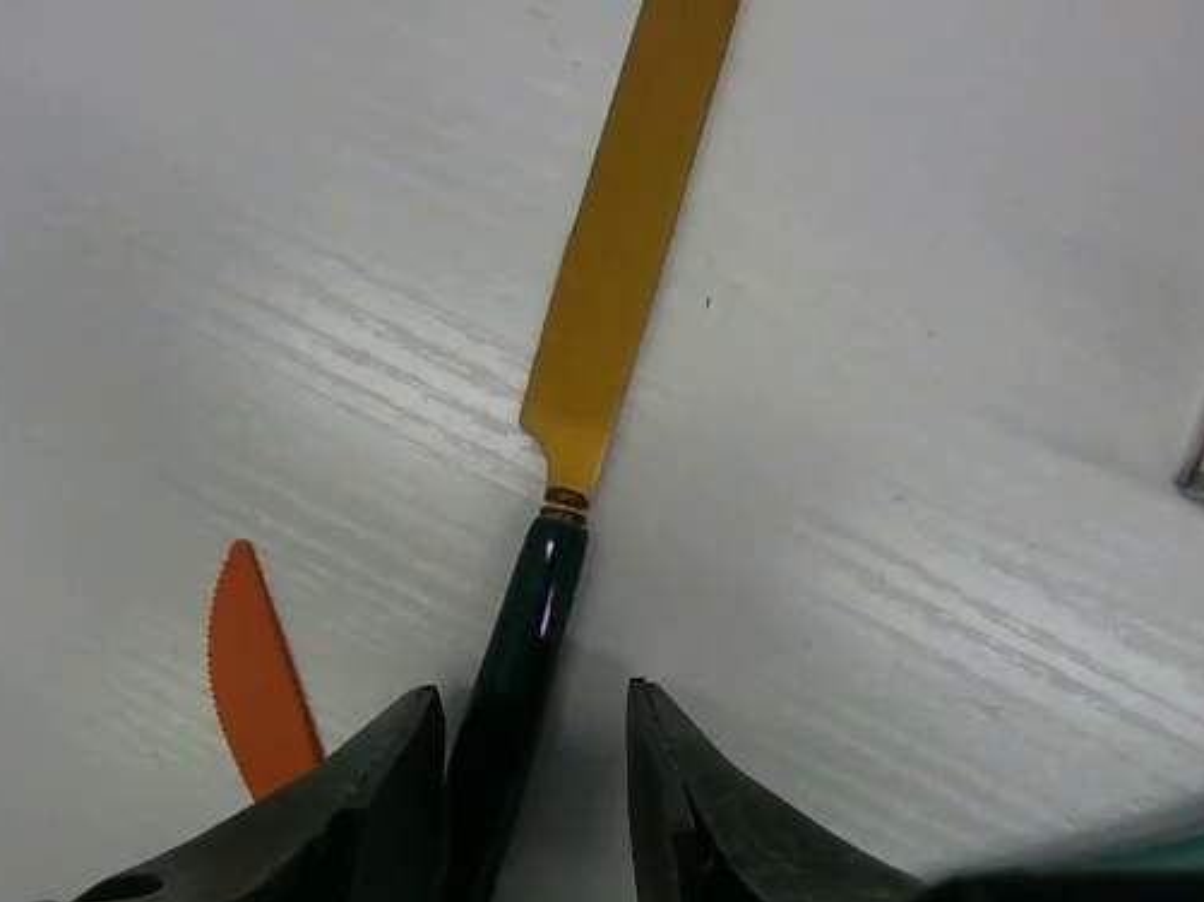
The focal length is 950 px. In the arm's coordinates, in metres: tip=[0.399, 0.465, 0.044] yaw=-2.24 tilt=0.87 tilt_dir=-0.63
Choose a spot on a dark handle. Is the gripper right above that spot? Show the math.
Dark handle: pixel (515, 698)
Spot straight below the gripper: (533, 707)
Gap right in the image ~ -0.002 m
Gap up in the image ~ 0.001 m
Image right, in the arm's axes = (cos(yaw), sin(yaw)) = (cos(-2.24), sin(-2.24)) = (-0.620, -0.784)
Image up, in the arm's axes = (-sin(yaw), cos(yaw)) = (0.784, -0.620)
Move = gap right * image right + gap up * image up = -0.002 * (-0.620, -0.784) + 0.001 * (0.784, -0.620) = (0.002, 0.001) m
Goal = tip + move = (0.399, 0.465) + (0.002, 0.001) = (0.401, 0.466) m
Distance to move = sqrt(0.002**2 + 0.001**2) = 0.002 m
Lined up (within 0.02 m)? 0.002 < 0.02, so yes
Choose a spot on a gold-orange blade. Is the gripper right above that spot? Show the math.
Gold-orange blade: pixel (623, 229)
Spot straight below the gripper: (533, 707)
Gap right in the image ~ 0.015 m
Gap up in the image ~ 0.073 m
Image right, in the arm's axes = (cos(yaw), sin(yaw)) = (cos(-2.24), sin(-2.24)) = (-0.620, -0.784)
Image up, in the arm's axes = (-sin(yaw), cos(yaw)) = (0.784, -0.620)
Move = gap right * image right + gap up * image up = 0.015 * (-0.620, -0.784) + 0.073 * (0.784, -0.620) = (0.048, -0.057) m
Goal = tip + move = (0.399, 0.465) + (0.048, -0.057) = (0.447, 0.408) m
Distance to move = sqrt(0.048**2 + (-0.057)**2) = 0.075 m
Lined up (within 0.02 m)? 0.075 >= 0.02, so no
